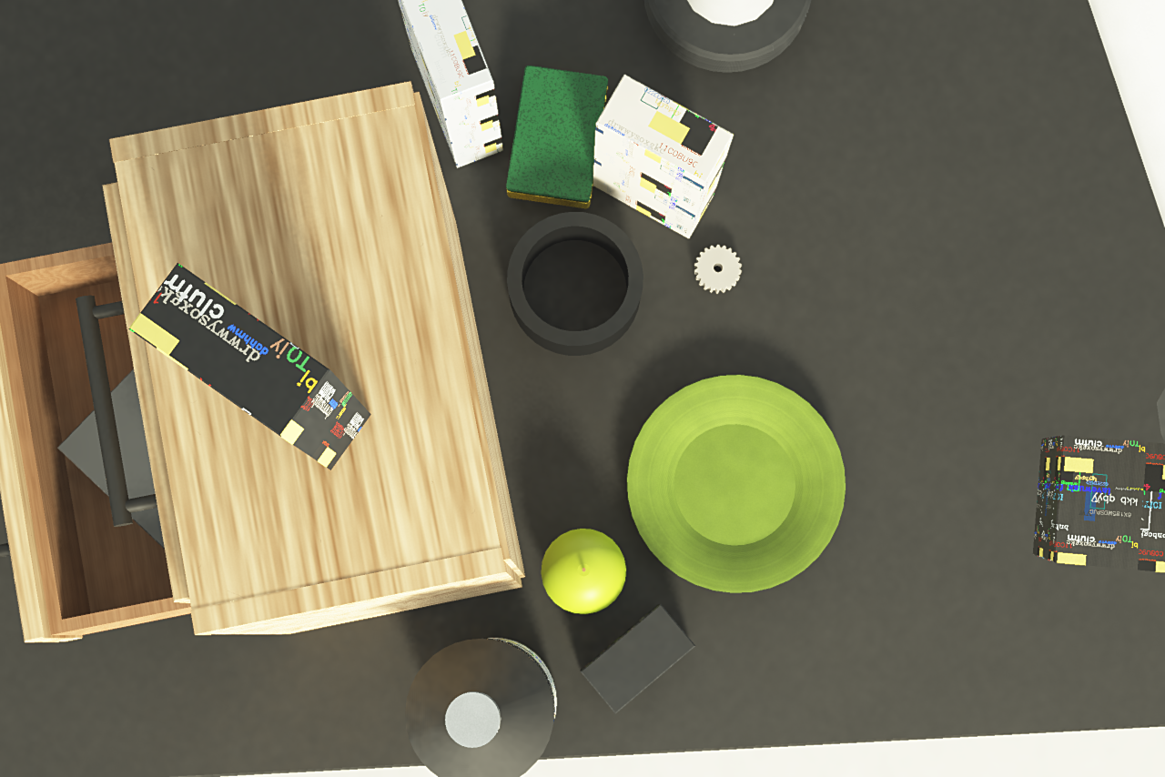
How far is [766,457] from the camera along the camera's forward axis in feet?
4.455

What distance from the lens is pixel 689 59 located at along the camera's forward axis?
4.550ft

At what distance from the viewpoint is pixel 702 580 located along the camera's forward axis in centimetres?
133.3

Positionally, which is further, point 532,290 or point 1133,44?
point 532,290

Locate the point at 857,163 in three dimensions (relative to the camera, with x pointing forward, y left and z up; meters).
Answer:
(1.390, -0.204, 0.167)

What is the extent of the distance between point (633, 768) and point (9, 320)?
106.2 cm

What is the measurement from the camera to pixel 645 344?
1.372 m

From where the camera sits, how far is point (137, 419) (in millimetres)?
1190

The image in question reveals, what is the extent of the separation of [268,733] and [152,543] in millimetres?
189

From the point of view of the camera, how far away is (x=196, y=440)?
3.355 ft

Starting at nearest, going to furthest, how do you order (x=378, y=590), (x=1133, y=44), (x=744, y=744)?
1. (x=1133, y=44)
2. (x=378, y=590)
3. (x=744, y=744)

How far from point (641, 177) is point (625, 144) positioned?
0.065 m

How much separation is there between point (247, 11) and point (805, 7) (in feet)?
1.364

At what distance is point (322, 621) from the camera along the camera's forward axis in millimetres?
1229

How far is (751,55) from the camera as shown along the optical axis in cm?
136.7

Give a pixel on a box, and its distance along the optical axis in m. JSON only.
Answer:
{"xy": [251, 366], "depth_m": 0.849}

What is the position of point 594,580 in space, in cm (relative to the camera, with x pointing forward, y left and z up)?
(129.6, -0.8, -13.2)

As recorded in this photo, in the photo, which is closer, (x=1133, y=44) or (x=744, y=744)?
(x=1133, y=44)
